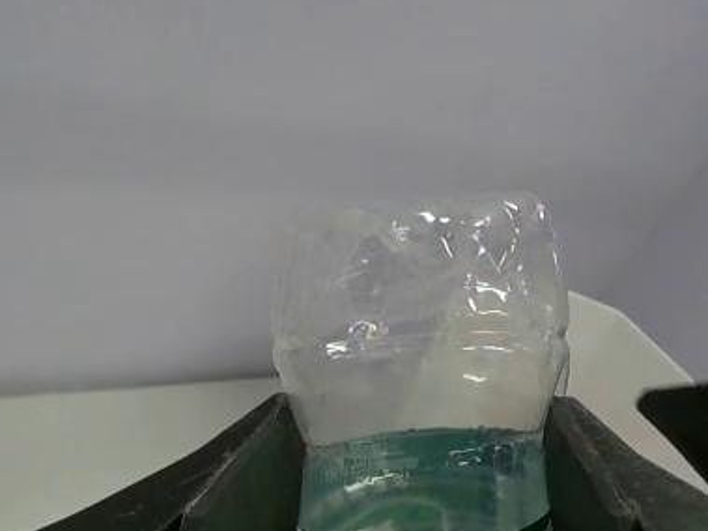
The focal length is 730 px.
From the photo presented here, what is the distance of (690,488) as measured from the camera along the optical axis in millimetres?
86

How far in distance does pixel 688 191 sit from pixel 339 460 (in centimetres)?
76.8

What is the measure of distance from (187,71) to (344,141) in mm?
136

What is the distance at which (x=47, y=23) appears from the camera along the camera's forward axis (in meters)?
0.462

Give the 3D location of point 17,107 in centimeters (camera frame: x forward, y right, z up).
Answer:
(48.9, -20.4, 9.6)

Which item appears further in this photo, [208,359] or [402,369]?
[208,359]

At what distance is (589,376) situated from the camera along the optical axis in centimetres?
55.3

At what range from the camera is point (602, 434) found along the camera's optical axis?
11.2cm

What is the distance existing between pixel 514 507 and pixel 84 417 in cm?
60.4

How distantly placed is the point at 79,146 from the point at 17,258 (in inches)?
4.06

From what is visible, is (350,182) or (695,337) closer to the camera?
(350,182)

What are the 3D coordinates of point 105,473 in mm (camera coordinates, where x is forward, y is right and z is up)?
(622, -204, -173)

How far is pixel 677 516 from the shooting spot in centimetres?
7.7

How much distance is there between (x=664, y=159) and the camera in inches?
30.12

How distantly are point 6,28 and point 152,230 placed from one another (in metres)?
0.176

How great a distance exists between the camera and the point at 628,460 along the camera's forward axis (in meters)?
0.098

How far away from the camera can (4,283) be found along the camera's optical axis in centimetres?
57.4

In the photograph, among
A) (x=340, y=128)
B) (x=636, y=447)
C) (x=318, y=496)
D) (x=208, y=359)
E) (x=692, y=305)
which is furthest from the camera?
(x=692, y=305)

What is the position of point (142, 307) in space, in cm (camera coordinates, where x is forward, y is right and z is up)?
(63.9, -17.4, -3.7)

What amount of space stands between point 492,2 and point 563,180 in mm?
230

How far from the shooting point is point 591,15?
599 millimetres

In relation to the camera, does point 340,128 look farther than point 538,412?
Yes

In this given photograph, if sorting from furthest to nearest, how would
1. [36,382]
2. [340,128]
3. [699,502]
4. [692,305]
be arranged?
[692,305] > [36,382] > [340,128] > [699,502]
